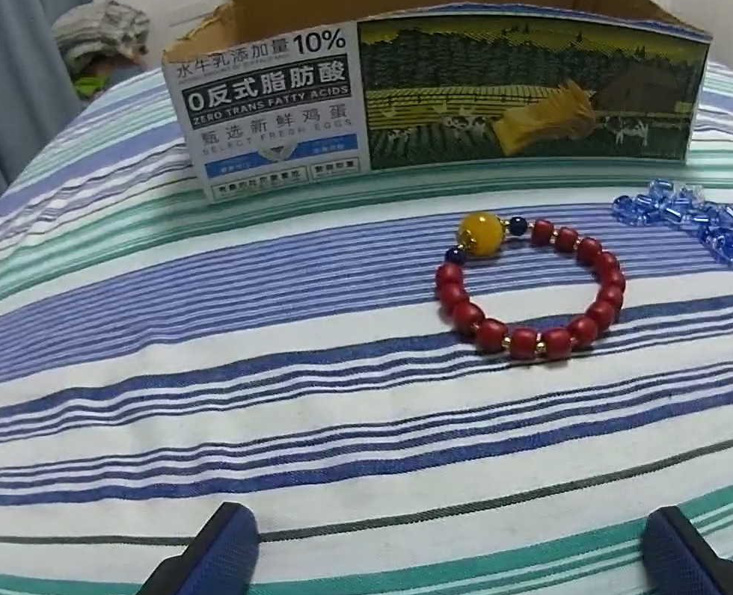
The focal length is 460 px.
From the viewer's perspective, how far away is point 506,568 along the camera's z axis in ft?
0.297

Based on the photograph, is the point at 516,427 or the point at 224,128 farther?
the point at 224,128

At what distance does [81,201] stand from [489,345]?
29.4 centimetres

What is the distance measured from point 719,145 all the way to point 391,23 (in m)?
0.236

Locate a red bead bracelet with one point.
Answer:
(532, 293)

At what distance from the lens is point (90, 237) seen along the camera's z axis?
236mm

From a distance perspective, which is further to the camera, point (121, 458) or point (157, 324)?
point (157, 324)

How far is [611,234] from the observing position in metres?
0.175

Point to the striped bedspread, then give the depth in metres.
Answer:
(229,409), 0.136 metres

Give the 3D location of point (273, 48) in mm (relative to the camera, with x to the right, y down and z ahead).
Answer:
(-44, -109, 178)

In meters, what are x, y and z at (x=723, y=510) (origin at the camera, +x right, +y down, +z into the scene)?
(0.095, 0.054, 0.087)

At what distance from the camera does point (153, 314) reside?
175 mm

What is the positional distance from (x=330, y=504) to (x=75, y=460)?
95 mm

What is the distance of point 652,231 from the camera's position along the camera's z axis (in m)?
0.175

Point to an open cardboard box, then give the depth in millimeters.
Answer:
[446, 102], 202 millimeters

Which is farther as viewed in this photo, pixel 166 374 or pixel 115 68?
pixel 115 68

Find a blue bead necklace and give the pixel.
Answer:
(696, 222)

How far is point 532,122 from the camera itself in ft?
0.687

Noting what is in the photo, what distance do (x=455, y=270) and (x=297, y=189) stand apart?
0.105 m

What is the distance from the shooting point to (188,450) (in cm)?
12.7

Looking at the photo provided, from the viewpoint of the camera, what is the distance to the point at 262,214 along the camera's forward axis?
214mm
